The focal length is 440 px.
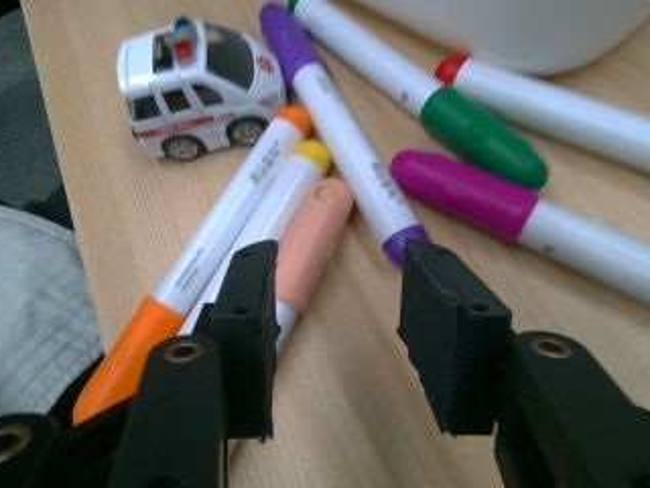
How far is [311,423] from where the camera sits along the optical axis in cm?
13.5

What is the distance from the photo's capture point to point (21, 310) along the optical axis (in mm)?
206

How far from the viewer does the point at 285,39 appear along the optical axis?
178mm

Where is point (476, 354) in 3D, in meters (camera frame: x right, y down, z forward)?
(0.024, 0.018, 0.072)

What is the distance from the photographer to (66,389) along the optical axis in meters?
0.18

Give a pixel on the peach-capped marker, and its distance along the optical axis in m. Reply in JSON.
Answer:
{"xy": [309, 247], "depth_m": 0.146}

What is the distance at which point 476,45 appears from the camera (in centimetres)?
15.7

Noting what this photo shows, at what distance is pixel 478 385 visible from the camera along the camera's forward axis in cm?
7.4

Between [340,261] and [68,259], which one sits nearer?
[340,261]

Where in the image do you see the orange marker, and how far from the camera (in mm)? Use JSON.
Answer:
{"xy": [208, 267], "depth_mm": 148}

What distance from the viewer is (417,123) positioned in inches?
6.67

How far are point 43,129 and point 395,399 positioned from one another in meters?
1.33

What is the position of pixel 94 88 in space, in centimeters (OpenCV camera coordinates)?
(-11.5, -7.7, 21.3)

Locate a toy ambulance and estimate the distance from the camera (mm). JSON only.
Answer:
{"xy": [196, 88], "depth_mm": 155}

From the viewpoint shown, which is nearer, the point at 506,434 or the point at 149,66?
the point at 506,434

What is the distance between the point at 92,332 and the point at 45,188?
1055 millimetres

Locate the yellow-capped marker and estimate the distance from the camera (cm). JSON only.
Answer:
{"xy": [279, 216], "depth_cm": 15.0}

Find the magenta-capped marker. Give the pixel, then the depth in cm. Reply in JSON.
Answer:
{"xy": [470, 192], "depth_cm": 14.0}

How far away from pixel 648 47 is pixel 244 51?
14.7 cm

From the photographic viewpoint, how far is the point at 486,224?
0.14 metres

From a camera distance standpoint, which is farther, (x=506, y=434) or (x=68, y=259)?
(x=68, y=259)

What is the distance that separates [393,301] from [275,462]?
6.2 centimetres
